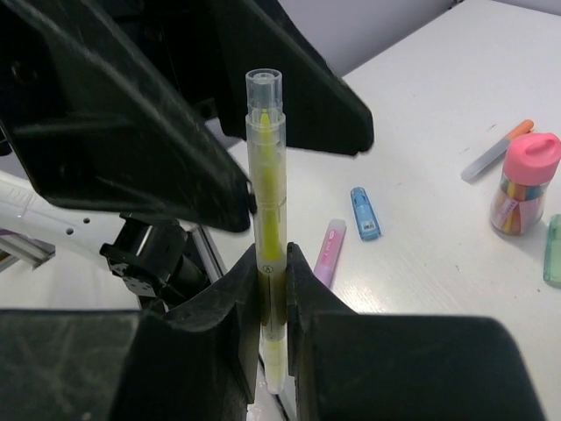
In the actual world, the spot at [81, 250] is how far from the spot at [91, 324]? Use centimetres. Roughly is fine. 40 cm
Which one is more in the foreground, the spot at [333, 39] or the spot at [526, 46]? The spot at [526, 46]
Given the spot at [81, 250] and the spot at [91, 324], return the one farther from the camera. The spot at [81, 250]
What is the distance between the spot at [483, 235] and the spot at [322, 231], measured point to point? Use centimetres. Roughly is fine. 20 cm
